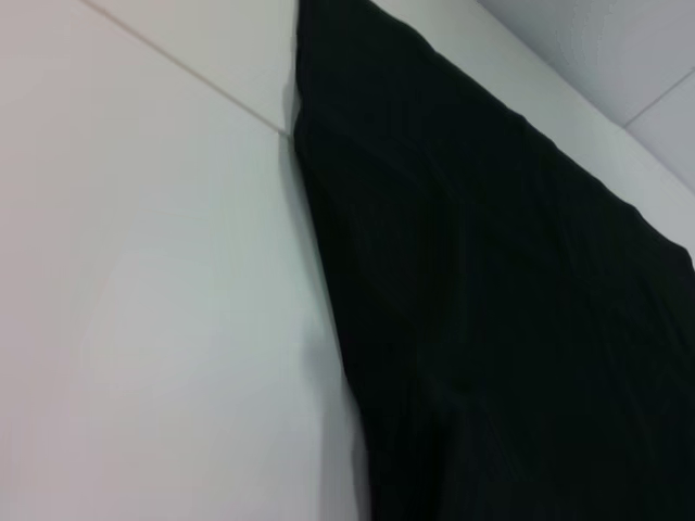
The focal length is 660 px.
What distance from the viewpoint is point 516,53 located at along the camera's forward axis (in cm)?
80.1

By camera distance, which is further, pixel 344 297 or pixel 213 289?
pixel 344 297

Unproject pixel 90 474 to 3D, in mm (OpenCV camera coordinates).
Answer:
(-62, 53, 167)

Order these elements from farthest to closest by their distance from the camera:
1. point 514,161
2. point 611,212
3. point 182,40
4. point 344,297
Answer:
point 611,212 → point 514,161 → point 182,40 → point 344,297

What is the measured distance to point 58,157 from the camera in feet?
0.735

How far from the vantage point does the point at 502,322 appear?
1.149 ft

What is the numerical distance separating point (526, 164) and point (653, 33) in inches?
18.21

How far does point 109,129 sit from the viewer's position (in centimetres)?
24.9

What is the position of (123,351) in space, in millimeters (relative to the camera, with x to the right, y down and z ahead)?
(-64, 25, 195)

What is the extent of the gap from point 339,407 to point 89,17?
0.195 m

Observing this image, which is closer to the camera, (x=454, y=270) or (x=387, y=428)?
(x=387, y=428)

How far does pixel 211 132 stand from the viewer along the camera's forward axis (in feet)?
0.957

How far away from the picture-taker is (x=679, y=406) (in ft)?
1.453

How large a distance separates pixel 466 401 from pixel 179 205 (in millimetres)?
141

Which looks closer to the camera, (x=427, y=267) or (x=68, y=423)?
(x=68, y=423)

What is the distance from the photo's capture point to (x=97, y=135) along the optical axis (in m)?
0.244

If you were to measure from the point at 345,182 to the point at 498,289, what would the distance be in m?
0.110

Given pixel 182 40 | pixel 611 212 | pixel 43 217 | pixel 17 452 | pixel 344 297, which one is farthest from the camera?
pixel 611 212

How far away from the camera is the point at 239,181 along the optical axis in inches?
11.15

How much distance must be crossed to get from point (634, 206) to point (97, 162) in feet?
1.932

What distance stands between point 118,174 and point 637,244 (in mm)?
516

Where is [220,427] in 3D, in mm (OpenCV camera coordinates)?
(-36, 49, 201)

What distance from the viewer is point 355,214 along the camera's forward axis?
319 mm
